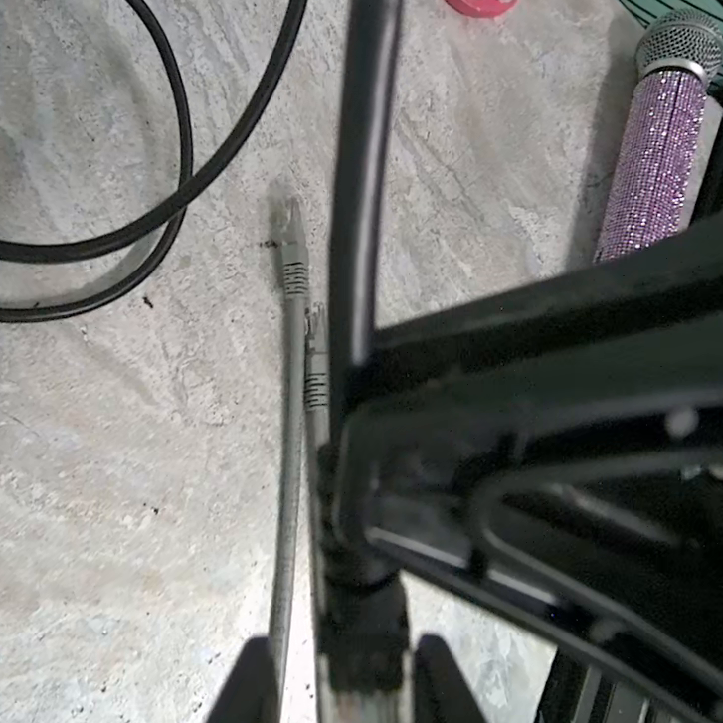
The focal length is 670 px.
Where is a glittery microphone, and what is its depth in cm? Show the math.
Pixel: (680, 52)
Endpoints: (625, 132), (697, 146)
Apparent span = √((697 − 625)² + (146 − 132)²) = 73 px
True span ≈ 4.0 cm
Distance from the camera = focal length × true span / apparent span = 670 × 4.0 / 73 = 36.7 cm
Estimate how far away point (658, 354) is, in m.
0.064
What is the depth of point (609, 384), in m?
0.063
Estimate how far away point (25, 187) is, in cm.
26.4
